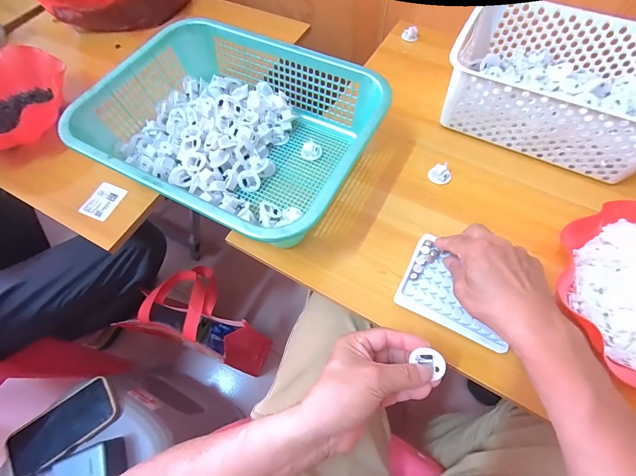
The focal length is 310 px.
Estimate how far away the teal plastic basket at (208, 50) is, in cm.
45.0
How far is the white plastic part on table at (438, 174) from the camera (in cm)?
45.6
